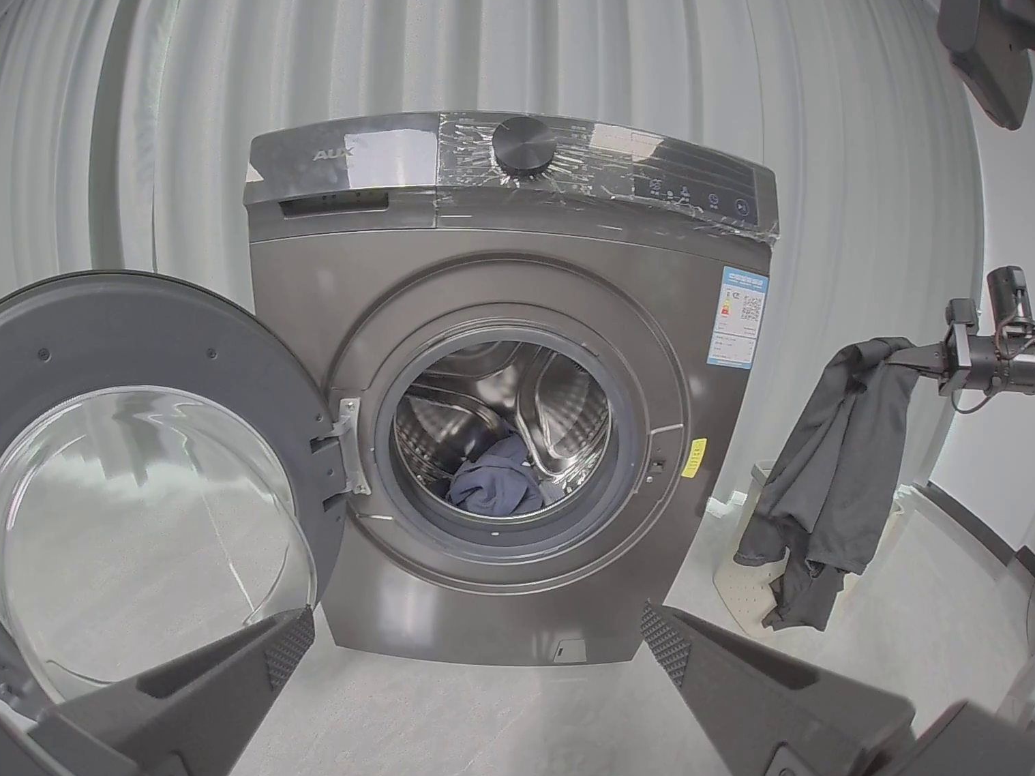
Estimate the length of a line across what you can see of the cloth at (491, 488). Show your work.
True size ≈ 10.5 cm
Edge pixels: (480, 455), (501, 516)
Size in pixels = √((501 - 480)² + (516 - 455)²) = 65 px
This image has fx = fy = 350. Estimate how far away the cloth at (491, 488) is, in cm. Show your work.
Distance from the camera = focal length · true size / size in pixels = 350 · 10.5 / 65 = 56.5 cm
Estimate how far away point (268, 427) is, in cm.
30.1
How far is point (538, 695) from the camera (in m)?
0.55
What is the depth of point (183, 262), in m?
0.81
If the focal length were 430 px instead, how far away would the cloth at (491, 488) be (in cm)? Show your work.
Distance from the camera = focal length · true size / size in pixels = 430 · 10.5 / 65 = 69.5 cm
